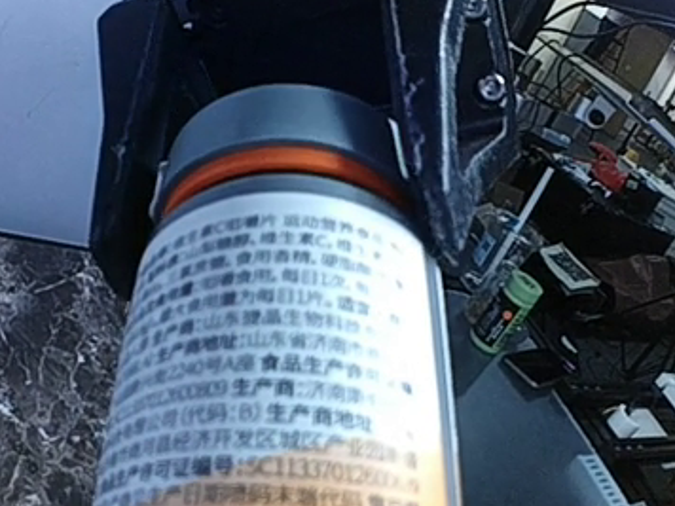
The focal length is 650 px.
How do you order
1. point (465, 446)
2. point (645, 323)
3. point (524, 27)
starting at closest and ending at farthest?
point (465, 446) < point (524, 27) < point (645, 323)

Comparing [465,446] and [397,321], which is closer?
[397,321]

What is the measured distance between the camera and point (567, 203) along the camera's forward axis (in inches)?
137.20

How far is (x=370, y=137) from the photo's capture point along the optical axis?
108mm

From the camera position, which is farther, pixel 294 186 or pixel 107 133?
pixel 107 133

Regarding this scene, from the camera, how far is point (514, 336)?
36.26 inches

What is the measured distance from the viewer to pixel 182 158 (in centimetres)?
10.6

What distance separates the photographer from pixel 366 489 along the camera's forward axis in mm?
68

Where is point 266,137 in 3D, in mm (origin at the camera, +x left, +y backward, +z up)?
(11, -101, 18)

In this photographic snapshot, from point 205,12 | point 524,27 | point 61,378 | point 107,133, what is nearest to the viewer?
point 107,133

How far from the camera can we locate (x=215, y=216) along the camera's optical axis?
0.302 ft

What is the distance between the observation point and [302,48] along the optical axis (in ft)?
0.518

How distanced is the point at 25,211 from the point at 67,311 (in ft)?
0.589

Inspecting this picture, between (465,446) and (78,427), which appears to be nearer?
(78,427)

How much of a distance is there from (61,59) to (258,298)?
1.986ft

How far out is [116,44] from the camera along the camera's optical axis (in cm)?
14.3

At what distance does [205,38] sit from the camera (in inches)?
6.30

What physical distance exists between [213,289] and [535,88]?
2.647 feet

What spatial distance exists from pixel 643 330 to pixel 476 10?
3.668 metres

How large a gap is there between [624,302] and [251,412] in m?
3.539

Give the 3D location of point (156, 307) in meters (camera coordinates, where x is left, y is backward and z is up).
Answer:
(0.025, -0.087, -0.008)

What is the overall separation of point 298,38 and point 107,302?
500 millimetres

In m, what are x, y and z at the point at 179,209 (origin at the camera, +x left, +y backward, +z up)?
(0.024, -0.099, 0.007)
